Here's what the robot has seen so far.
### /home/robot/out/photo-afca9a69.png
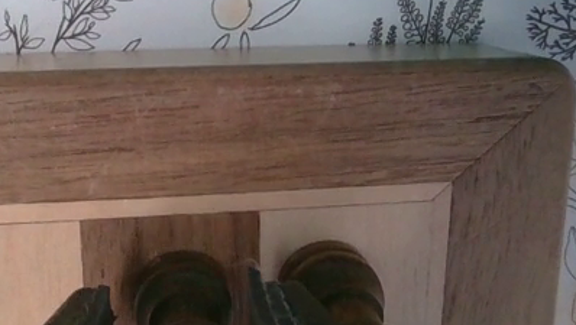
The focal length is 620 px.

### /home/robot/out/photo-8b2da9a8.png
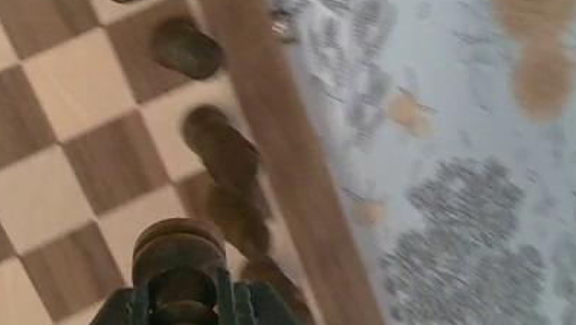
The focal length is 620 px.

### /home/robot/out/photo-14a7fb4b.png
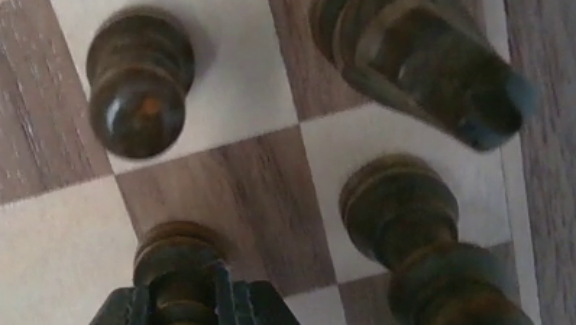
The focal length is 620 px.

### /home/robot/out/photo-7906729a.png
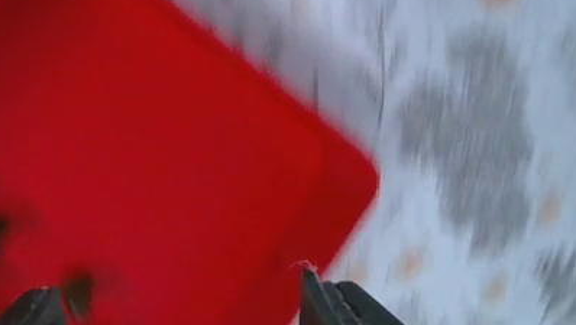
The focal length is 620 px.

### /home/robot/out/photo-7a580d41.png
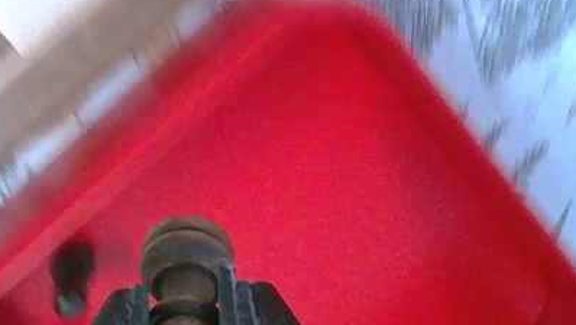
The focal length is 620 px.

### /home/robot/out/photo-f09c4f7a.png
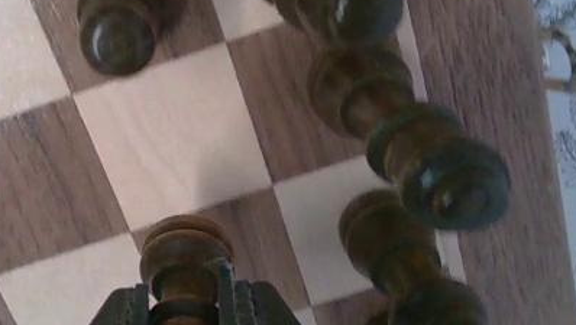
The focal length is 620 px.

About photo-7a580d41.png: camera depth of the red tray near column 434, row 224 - 24.5 centimeters
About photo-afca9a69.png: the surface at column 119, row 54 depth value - 11.3 centimeters
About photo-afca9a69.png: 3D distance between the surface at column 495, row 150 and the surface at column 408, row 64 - 2.2 centimeters
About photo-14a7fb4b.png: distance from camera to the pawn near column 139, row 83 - 6.5 centimeters
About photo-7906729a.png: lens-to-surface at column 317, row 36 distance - 32.0 centimeters
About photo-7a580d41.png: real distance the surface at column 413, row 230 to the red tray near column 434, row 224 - 0.8 centimeters
